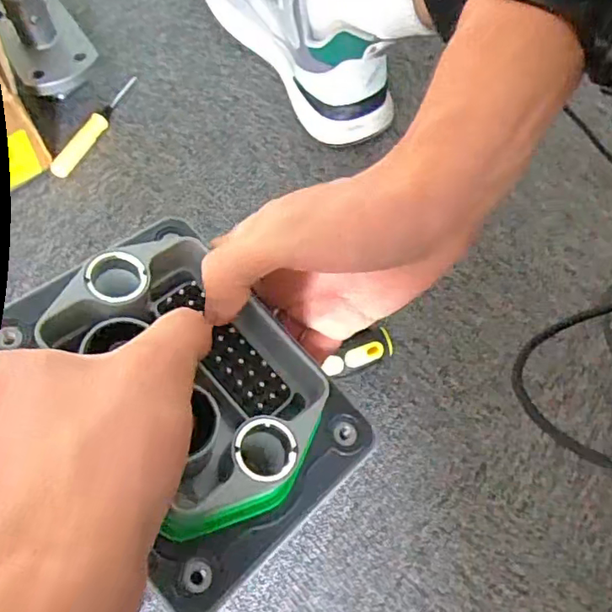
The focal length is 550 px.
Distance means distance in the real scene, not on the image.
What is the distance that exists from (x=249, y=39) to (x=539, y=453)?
0.465 metres

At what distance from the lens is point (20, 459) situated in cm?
14.4

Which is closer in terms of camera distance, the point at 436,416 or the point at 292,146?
the point at 436,416

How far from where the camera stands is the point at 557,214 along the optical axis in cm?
50.6

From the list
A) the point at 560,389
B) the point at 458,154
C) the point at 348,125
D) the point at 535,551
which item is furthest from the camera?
the point at 348,125

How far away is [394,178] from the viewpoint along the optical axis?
21.0 cm

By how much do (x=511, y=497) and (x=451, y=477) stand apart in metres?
0.045

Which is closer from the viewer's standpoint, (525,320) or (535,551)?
(535,551)

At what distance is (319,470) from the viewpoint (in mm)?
244

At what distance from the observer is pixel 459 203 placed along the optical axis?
213 millimetres

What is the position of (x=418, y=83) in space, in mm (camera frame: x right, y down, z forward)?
(118, -233, 579)

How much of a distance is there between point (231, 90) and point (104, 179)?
0.517 feet

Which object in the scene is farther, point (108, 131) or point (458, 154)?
point (108, 131)

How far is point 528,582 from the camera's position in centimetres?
37.8

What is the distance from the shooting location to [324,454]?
24.8 centimetres

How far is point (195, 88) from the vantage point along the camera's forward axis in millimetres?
553

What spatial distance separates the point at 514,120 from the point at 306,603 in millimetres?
323

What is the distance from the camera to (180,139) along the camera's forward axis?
20.56 inches

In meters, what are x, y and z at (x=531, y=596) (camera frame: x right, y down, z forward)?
(0.152, 0.196, 0.374)

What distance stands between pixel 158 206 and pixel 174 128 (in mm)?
89

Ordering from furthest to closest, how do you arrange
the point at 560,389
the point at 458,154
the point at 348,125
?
the point at 348,125, the point at 560,389, the point at 458,154

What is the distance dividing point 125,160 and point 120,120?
47 mm

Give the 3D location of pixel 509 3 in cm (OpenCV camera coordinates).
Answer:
(7.2, -10.8, 19.8)
